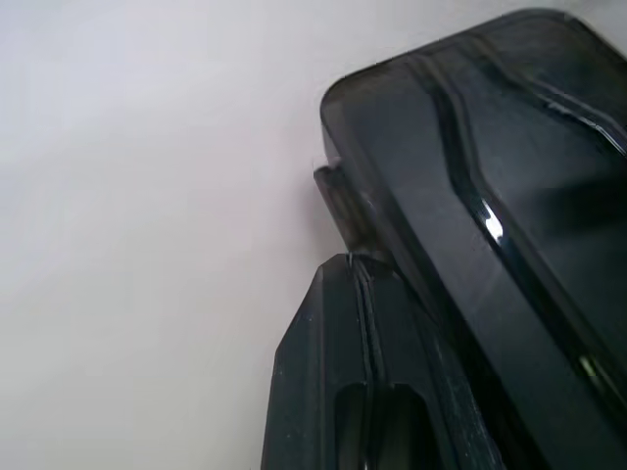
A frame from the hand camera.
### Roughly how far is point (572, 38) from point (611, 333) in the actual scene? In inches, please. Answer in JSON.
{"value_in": 3.3}

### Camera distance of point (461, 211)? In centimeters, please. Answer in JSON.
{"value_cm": 8.4}

